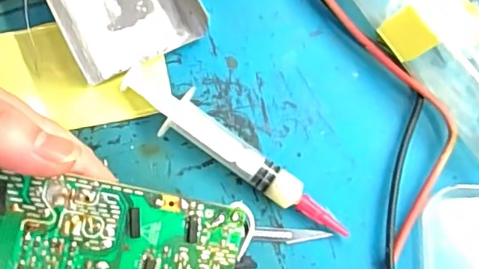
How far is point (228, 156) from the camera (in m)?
0.23
